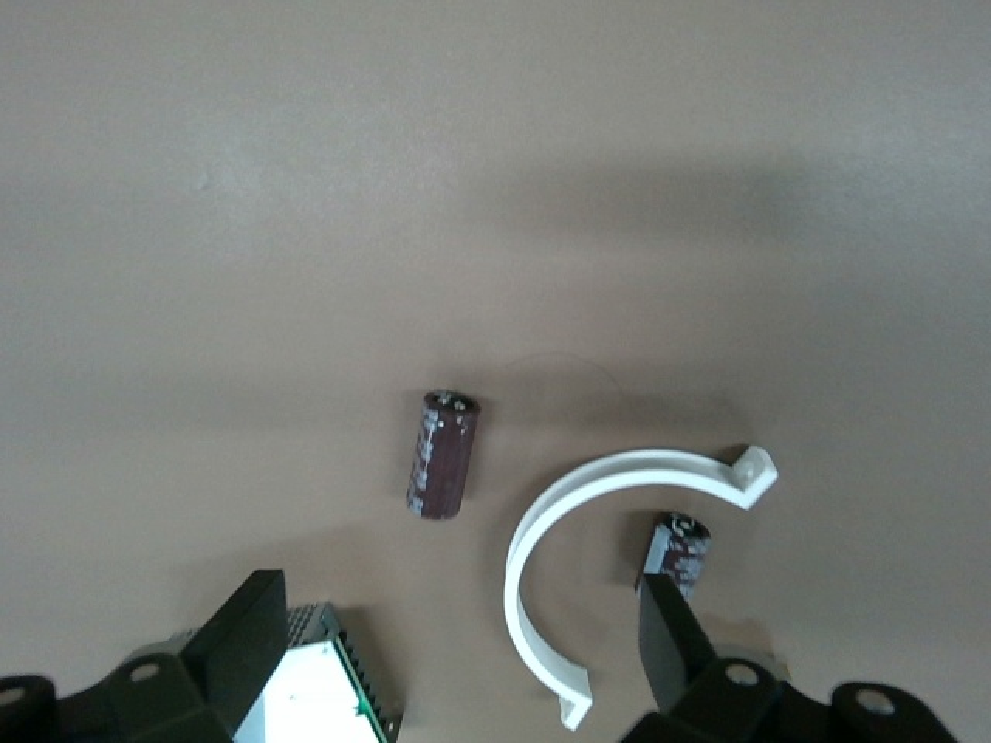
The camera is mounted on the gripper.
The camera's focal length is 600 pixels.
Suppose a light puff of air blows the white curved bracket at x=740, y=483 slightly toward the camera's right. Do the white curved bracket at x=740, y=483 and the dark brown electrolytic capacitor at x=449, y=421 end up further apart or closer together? Further apart
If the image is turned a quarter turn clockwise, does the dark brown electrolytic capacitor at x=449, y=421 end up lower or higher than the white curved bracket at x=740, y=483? Higher
